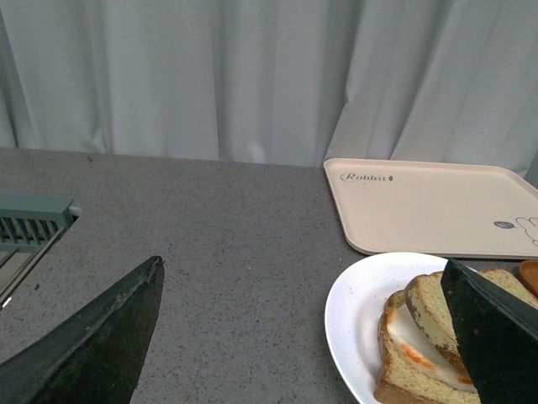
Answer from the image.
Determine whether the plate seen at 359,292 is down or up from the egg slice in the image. Up
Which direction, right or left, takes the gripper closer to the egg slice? Right
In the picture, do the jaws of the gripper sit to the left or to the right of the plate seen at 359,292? Left
